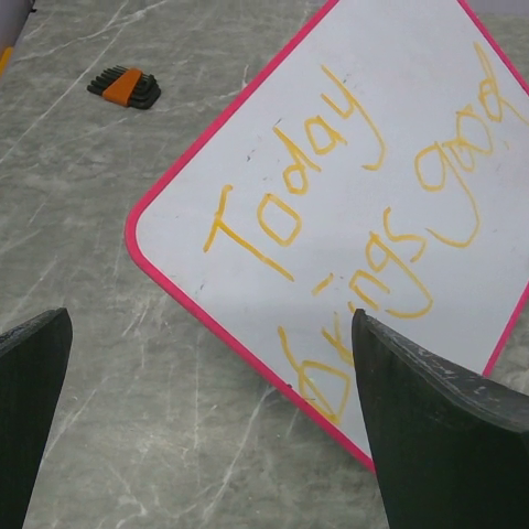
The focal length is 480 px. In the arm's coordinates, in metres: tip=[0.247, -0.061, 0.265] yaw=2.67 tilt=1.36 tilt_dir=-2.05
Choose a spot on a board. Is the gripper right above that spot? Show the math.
Board: at (492, 252)
Where the gripper would land: (221, 435)
Gap right in the image ≈ 0.214 m
Gap up in the image ≈ 0.131 m
Image right, in the arm's axes = (cos(yaw), sin(yaw)) = (cos(2.67), sin(2.67)) = (-0.891, 0.454)
Image up, in the arm's axes = (-sin(yaw), cos(yaw)) = (-0.454, -0.891)
Move = gap right × image right + gap up × image up = 0.214 × (-0.891, 0.454) + 0.131 × (-0.454, -0.891) = (-0.250, -0.020) m
Target = tip + move = (0.247, -0.061) + (-0.250, -0.020) = (-0.003, -0.081) m
Length of the move = √((-0.250)² + (-0.020)²) = 0.251 m
Lined up (within 0.02 m)? 0.251 ≥ 0.02, so no
